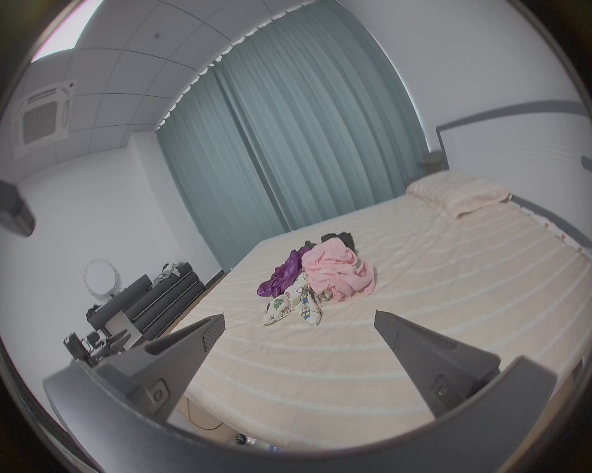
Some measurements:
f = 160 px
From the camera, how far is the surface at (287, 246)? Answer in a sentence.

That's 1245 millimetres.

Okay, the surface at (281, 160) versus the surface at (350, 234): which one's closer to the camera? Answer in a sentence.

The surface at (350, 234) is closer to the camera.

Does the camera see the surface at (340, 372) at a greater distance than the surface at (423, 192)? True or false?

False

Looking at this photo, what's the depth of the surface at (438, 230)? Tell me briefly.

About 534 millimetres from the camera.

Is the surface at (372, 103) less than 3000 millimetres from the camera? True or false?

True

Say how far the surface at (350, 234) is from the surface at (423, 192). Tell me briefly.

Somewhere around 574 millimetres.

